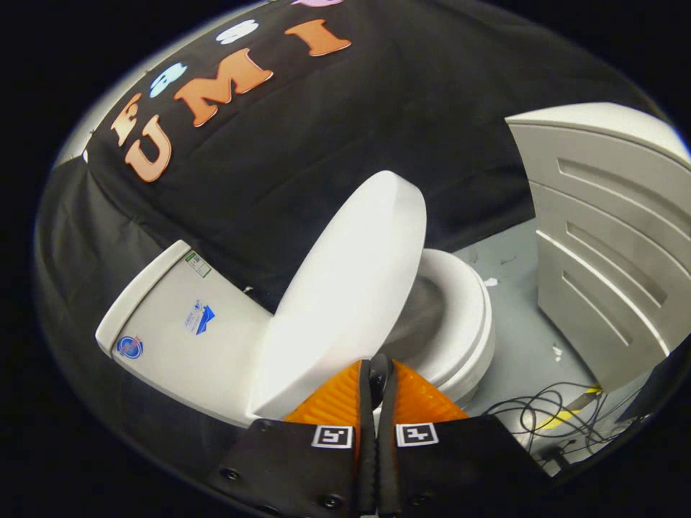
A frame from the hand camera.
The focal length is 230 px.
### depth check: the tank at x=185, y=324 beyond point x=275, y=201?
No

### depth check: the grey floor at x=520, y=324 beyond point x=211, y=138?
No

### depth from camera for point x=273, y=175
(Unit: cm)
96.8

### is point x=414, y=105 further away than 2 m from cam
No

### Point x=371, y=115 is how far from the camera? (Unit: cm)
80.4

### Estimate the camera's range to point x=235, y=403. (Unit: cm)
34.5

